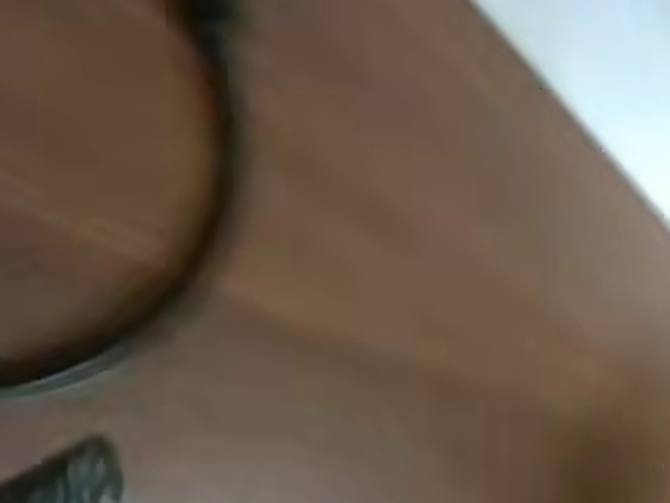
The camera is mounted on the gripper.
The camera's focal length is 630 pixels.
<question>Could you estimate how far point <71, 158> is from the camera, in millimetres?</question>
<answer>Estimated at 161 mm.</answer>
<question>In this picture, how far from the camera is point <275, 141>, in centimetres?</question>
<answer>Maybe 20.0 cm.</answer>
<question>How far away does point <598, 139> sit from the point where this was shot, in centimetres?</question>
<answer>Maybe 33.5 cm.</answer>
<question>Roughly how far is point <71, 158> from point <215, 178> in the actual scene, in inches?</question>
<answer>Estimated: 1.5 in.</answer>
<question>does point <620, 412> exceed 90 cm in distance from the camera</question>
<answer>No</answer>
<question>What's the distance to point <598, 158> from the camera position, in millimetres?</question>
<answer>The camera is 343 mm from point <598, 158>.</answer>
